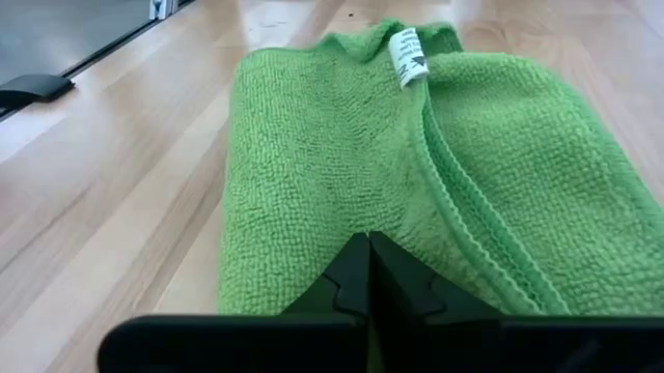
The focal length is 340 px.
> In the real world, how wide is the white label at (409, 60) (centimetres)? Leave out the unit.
1.2
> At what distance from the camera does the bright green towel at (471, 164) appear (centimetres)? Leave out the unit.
11.7
